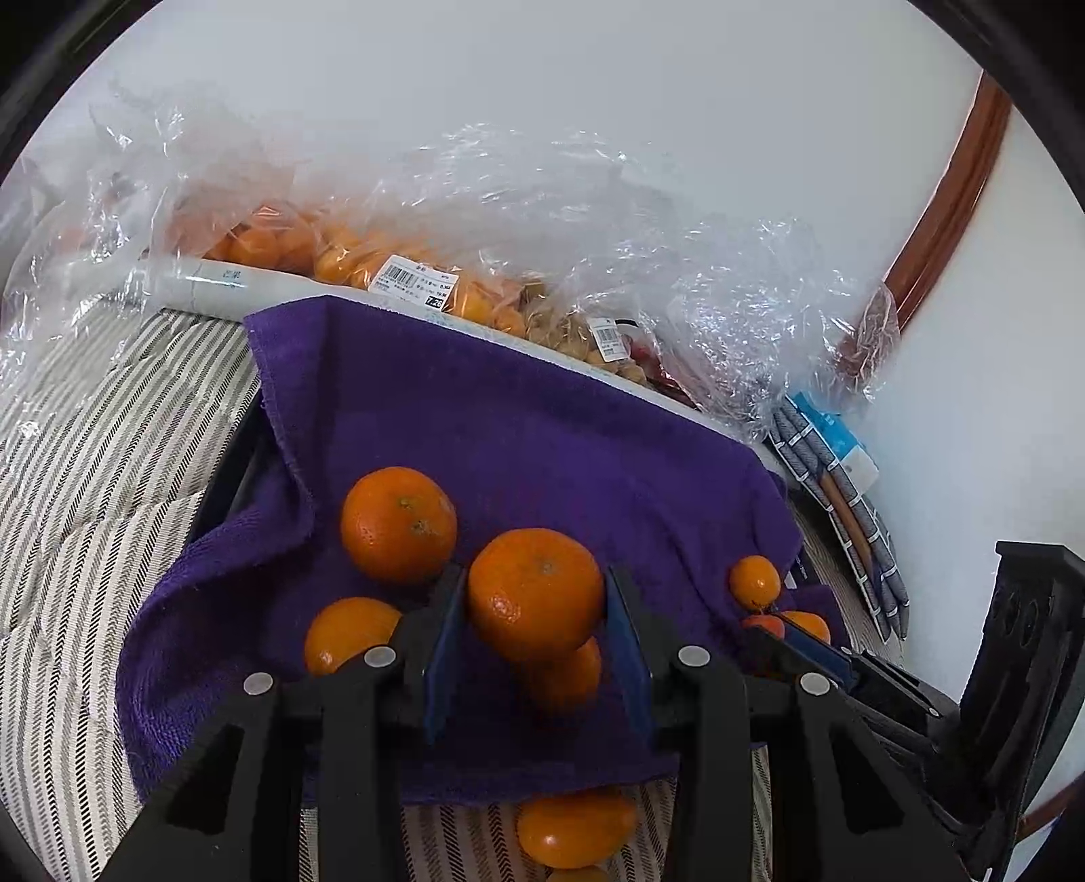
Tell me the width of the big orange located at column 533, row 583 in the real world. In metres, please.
0.037 m

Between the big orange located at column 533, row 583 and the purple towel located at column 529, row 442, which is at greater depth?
the purple towel

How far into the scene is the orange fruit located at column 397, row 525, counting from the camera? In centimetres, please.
12.5 cm

